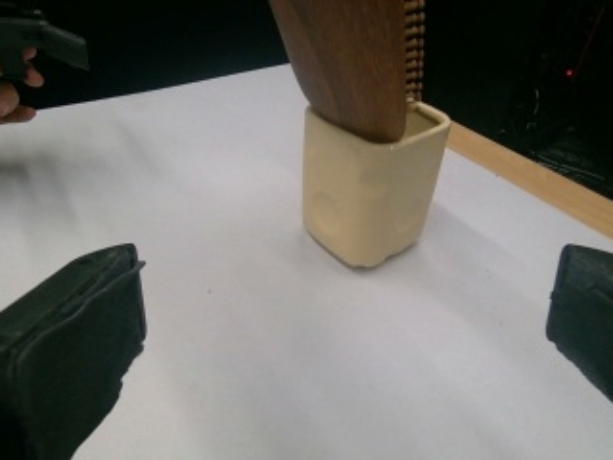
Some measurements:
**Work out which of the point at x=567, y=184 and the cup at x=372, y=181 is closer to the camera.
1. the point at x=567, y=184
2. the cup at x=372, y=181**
2.

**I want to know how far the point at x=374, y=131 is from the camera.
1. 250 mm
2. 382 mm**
1.

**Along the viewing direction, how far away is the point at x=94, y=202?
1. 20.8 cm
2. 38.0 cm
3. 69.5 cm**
2.

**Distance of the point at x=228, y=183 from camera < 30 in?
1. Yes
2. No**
1.

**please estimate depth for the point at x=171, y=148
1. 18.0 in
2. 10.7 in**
1.

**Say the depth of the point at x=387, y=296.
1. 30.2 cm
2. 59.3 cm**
1.

